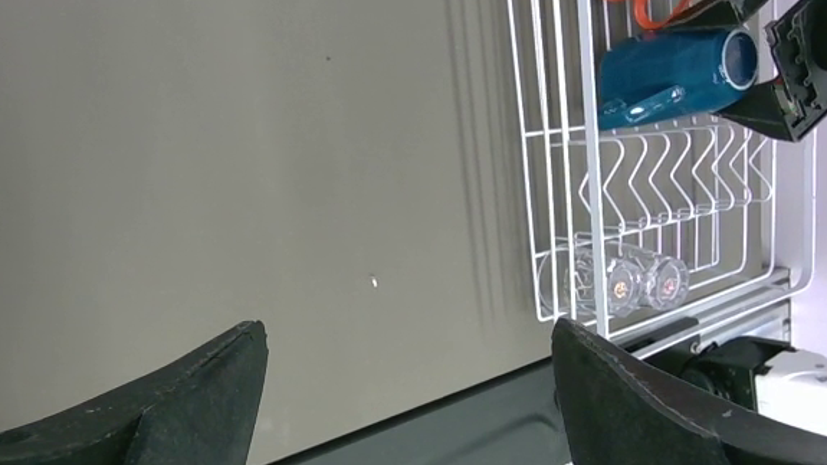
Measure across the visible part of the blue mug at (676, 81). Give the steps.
Physical size ≈ 7.2 cm
Edges: (667, 30), (682, 115)
Apparent size = sqrt((682 - 667)^2 + (115 - 30)^2) = 86 px
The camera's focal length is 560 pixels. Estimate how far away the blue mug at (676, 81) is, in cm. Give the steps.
Depth = focal length * physical size / apparent size = 560 * 7.2 / 86 = 46.9 cm
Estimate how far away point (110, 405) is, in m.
0.090
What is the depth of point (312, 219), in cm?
42.6
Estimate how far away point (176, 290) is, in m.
0.385
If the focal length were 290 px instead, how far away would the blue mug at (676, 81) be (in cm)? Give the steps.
Depth = focal length * physical size / apparent size = 290 * 7.2 / 86 = 24.3 cm
